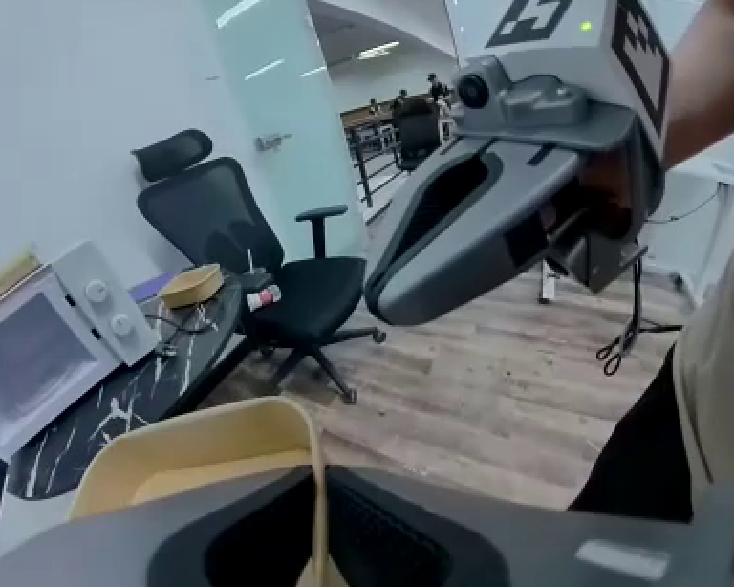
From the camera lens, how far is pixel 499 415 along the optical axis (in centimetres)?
99.5

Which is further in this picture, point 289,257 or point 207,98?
point 289,257

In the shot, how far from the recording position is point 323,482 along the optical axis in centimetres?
9.5

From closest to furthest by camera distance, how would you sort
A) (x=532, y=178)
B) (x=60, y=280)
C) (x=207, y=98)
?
(x=532, y=178) → (x=60, y=280) → (x=207, y=98)

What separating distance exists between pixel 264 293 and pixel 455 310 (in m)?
1.012

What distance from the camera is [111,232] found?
2.727 feet

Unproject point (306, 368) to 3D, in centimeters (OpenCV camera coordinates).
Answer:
(-29.3, 36.6, 135.7)

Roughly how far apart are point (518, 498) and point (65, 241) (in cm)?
173.2

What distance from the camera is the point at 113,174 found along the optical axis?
0.812 meters

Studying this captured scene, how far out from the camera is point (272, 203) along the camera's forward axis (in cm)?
151.4

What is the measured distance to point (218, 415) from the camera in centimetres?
13.4

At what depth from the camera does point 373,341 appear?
145.4 cm

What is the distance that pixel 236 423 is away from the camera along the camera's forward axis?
135 millimetres

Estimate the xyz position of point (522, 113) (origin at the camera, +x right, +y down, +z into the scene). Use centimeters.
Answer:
(6.7, -7.6, 10.9)

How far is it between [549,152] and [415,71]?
4705 mm

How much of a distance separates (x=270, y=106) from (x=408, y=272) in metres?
1.761

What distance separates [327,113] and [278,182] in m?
0.719

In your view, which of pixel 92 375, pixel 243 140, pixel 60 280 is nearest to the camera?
pixel 60 280

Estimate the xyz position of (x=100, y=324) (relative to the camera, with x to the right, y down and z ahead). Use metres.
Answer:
(-0.459, 0.041, 0.373)

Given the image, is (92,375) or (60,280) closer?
(60,280)

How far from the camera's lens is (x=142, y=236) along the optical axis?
0.941 metres

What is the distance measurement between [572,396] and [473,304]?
707mm

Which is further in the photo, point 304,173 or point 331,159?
point 331,159
